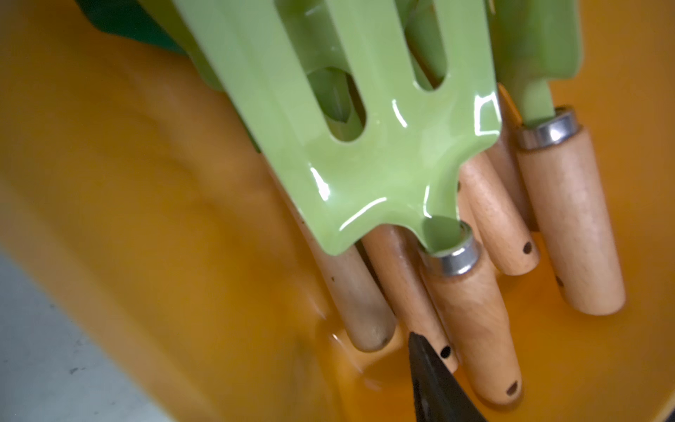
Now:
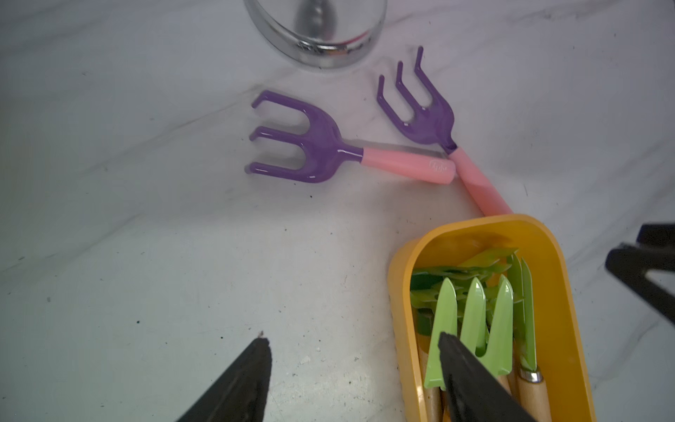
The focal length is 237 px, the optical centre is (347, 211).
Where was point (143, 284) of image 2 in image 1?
out of view
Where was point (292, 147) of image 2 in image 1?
out of view
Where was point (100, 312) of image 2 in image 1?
out of view
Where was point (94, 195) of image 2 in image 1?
out of view
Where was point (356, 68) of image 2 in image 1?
out of view
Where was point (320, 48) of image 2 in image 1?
out of view
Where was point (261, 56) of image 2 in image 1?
out of view
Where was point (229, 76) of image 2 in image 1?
out of view
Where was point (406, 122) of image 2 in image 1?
out of view
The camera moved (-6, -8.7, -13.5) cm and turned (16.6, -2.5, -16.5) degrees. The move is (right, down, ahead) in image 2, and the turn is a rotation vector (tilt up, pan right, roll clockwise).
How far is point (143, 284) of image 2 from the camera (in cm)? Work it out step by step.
In image 1: out of view, so can't triangulate
Estimated depth: about 19.1 cm
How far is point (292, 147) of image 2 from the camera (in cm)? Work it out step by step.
In image 1: out of view, so can't triangulate
Estimated depth: about 22.8 cm
